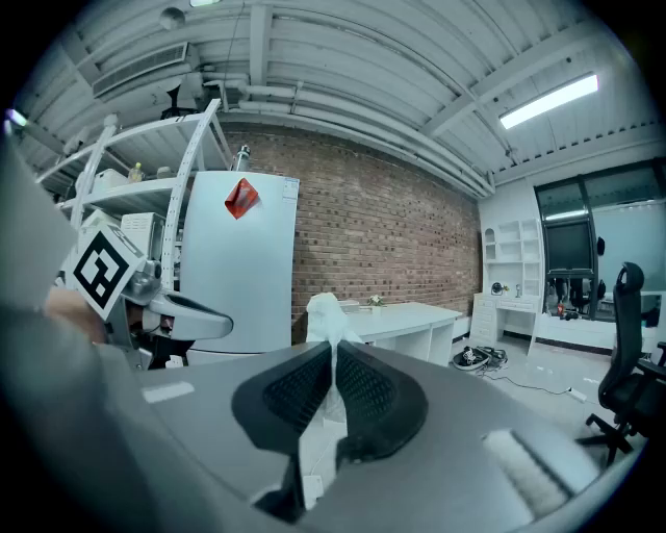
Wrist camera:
Input: Of the spot at column 365, row 196 and the spot at column 470, row 277, which lies nearer to the camera?
Output: Closer: the spot at column 365, row 196
Input: please estimate depth for the spot at column 255, row 227
Measure in m.
Output: It's roughly 0.64 m from the lens.
Input: Are the camera and the spot at column 279, row 232 less than 1.5 m apart?
Output: Yes
Input: In this picture, how far from the camera is the spot at column 329, row 185? Measure in m.
Output: 1.41 m or so.
Input: I want to know how far the spot at column 440, row 216 is from the camera. Measure in m.
Output: 1.93 m or so.
Input: Estimate the distance between the camera and the spot at column 215, row 221. Measure in m.
Output: Around 0.58 m.
